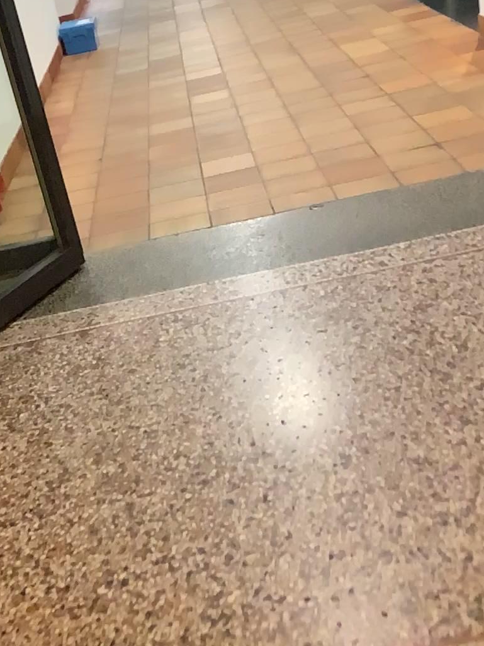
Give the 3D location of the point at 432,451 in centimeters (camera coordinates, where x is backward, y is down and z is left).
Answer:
(-231, 29, -43)

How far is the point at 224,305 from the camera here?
3209 millimetres

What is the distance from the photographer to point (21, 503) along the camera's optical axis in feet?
7.89

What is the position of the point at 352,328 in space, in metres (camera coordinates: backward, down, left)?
(-2.90, 0.02, -0.31)

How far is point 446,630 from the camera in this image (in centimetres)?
181

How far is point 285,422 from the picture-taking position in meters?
2.52

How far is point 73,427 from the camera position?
8.84ft

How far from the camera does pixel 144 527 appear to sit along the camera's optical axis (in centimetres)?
224

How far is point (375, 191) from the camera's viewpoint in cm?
388

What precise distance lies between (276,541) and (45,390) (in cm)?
107

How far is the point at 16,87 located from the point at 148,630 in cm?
208

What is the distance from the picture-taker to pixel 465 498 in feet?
7.00

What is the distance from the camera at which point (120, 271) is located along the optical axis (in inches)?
142

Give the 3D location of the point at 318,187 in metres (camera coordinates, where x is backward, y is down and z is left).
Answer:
(-4.04, -0.55, -0.31)
